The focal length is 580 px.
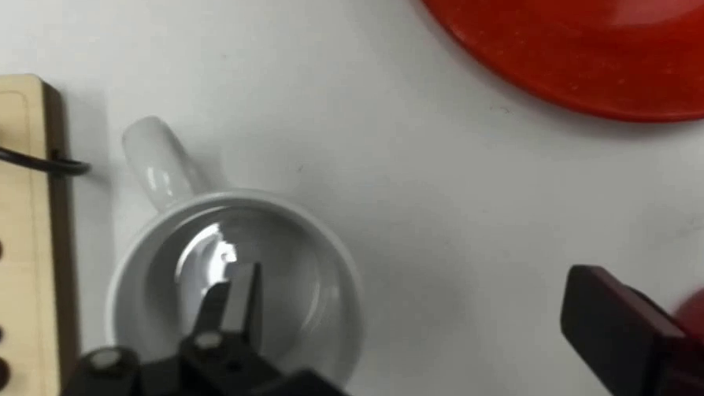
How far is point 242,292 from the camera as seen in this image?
0.137 metres

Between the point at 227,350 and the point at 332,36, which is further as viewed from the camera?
the point at 332,36

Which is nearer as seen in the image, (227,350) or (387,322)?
(227,350)

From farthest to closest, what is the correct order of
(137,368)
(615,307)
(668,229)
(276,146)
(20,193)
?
(668,229) → (276,146) → (20,193) → (615,307) → (137,368)

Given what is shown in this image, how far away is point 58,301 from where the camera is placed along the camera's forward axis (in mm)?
245

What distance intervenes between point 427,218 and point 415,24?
3.75 inches

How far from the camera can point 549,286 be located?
295mm

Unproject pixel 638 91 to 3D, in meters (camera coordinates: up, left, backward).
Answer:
(0.049, -0.131, -0.281)

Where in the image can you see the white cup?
(301, 250)

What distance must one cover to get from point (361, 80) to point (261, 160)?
0.062m

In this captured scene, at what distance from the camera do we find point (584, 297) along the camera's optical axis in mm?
157

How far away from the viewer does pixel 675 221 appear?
304mm

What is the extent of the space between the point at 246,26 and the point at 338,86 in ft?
0.173

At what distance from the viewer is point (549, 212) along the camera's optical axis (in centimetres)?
29.5

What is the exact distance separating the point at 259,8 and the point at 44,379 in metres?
0.197

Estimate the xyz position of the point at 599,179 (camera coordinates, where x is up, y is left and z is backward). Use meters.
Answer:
(0.009, -0.122, -0.299)

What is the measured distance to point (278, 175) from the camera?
278 millimetres

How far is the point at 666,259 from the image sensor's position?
11.93 inches
